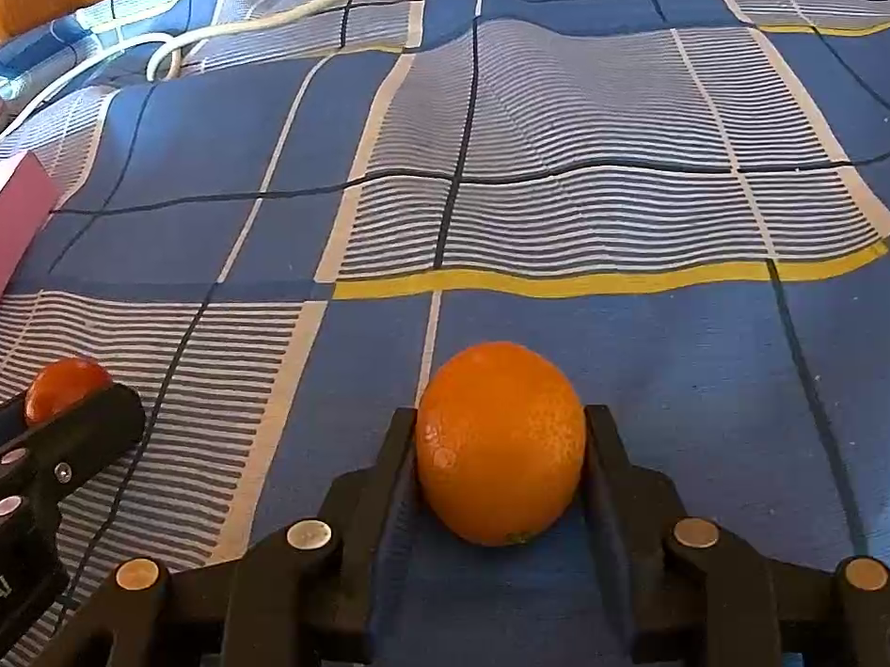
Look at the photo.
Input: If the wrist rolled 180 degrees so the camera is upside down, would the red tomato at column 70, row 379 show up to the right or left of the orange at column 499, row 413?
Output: right
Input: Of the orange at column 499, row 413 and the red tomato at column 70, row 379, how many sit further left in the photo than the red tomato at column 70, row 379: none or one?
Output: none
